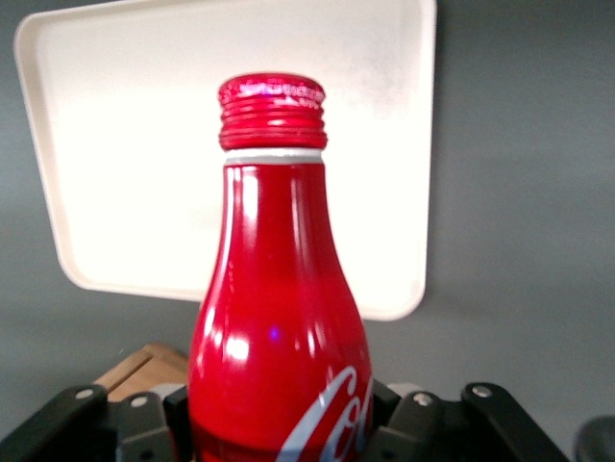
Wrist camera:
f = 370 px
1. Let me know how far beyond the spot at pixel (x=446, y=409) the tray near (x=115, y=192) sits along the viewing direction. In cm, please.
27.3 cm.
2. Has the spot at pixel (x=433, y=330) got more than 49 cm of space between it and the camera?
No.
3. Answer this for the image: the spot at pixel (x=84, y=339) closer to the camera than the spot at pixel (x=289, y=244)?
No.
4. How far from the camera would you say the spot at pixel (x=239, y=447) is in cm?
8.6 cm.
